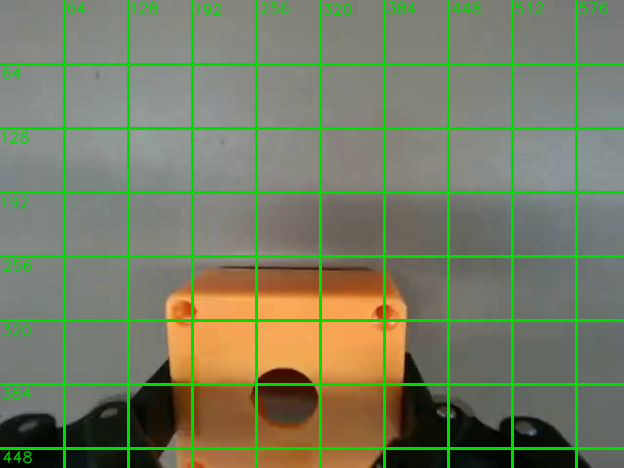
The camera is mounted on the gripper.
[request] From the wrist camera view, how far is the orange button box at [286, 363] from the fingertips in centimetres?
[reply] Roughly 3.8 cm.
